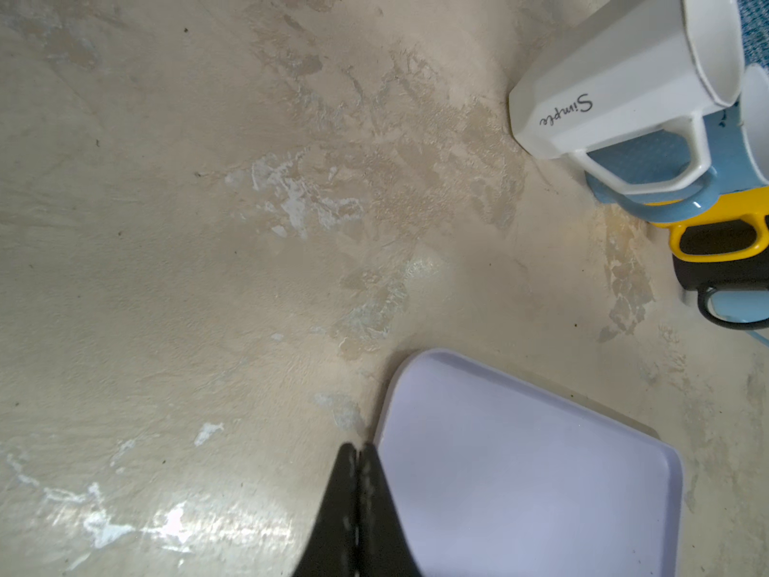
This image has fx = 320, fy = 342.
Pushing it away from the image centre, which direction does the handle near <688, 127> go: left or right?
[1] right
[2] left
[1] right
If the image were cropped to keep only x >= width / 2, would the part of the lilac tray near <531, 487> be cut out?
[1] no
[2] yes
[1] no
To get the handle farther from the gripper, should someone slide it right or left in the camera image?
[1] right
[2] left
[1] right
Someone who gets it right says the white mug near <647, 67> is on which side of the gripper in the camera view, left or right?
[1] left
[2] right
[2] right
